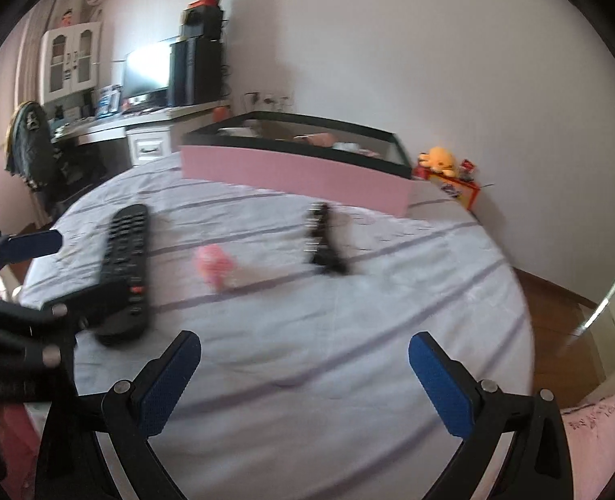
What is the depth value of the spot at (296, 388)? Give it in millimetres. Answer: Approximately 107 millimetres
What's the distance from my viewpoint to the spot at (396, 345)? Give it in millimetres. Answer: Approximately 131 millimetres
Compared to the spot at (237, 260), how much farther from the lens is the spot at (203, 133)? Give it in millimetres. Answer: Approximately 122 millimetres
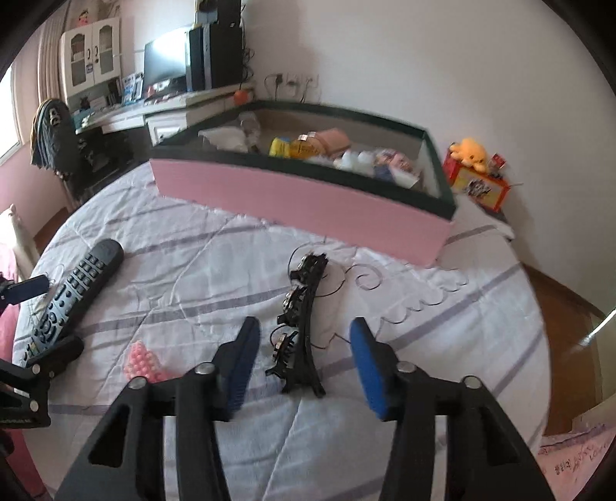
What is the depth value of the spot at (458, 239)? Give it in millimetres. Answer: Approximately 195 millimetres
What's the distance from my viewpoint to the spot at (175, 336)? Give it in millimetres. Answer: Approximately 122 millimetres
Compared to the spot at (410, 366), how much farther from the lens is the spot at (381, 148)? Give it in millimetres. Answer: Approximately 246 millimetres
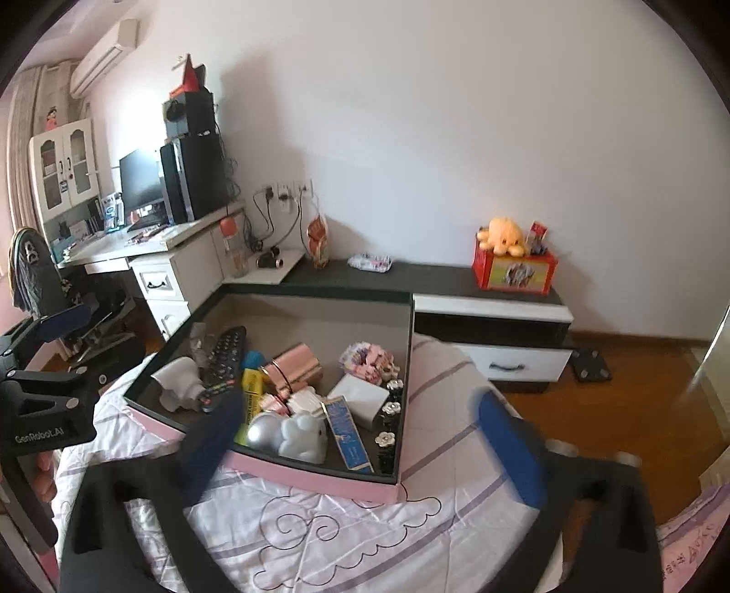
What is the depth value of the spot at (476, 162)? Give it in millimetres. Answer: Approximately 965 millimetres
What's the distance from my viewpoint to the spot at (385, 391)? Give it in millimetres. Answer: Approximately 257 millimetres
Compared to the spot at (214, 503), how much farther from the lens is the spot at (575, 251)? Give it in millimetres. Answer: Approximately 865 millimetres
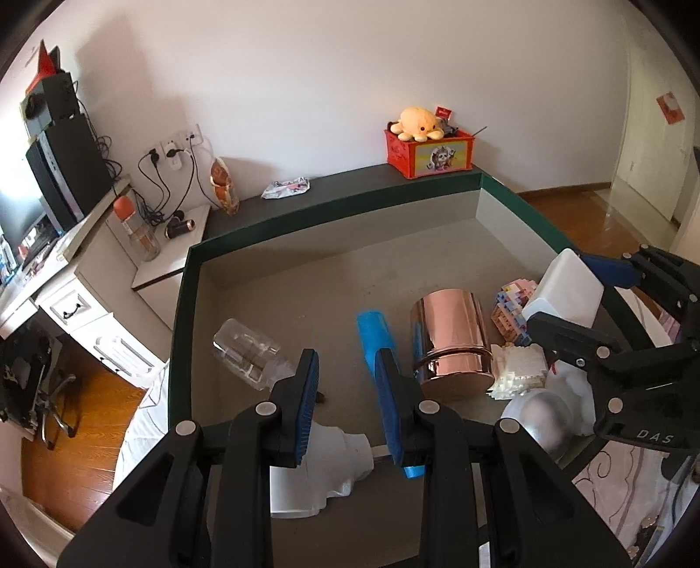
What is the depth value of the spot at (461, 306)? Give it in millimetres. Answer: Approximately 138 millimetres
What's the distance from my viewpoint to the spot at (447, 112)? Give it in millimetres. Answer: Approximately 965 millimetres
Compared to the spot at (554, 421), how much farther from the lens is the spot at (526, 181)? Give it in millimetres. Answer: Approximately 1309 millimetres
